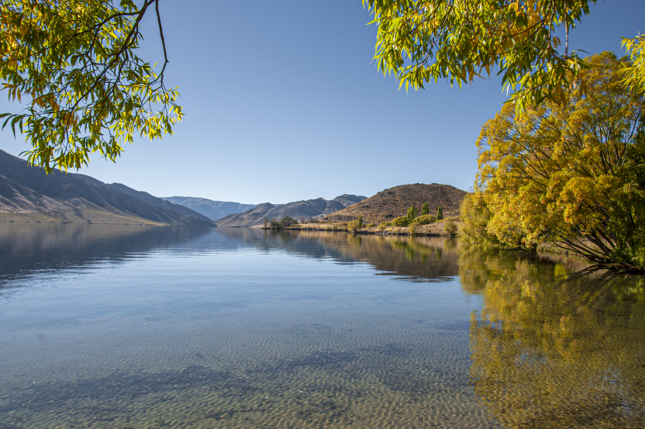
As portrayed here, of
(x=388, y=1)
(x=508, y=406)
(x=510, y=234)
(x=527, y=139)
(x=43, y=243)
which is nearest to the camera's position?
(x=388, y=1)

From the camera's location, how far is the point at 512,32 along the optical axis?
4.10 metres

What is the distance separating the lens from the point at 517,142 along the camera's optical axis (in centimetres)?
2055

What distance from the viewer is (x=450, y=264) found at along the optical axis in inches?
999

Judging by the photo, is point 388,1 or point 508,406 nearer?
point 388,1

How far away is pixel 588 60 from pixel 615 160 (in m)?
6.02

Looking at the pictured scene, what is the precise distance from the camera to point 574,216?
17151 mm

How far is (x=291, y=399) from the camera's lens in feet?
17.8

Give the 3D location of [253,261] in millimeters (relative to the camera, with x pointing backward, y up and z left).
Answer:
(-30476, -3887, 5603)

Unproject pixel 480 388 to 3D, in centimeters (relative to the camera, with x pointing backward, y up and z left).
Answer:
(-552, -271, -249)

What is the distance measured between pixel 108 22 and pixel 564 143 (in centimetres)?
2191

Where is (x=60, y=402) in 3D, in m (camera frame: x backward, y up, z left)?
(-5.52, -2.66, 3.69)

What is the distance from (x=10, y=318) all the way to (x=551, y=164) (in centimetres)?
2438

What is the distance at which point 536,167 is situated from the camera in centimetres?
2080

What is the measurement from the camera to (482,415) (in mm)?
4745

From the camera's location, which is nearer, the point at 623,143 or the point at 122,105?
the point at 122,105

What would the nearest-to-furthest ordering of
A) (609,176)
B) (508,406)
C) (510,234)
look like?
1. (508,406)
2. (609,176)
3. (510,234)

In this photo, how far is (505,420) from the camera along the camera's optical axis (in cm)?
460

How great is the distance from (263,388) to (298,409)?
37.4 inches

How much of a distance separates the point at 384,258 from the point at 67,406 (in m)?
28.3

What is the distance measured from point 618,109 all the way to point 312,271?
19.6 metres

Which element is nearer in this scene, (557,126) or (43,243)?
(557,126)

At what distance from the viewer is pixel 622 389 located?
5.30 meters
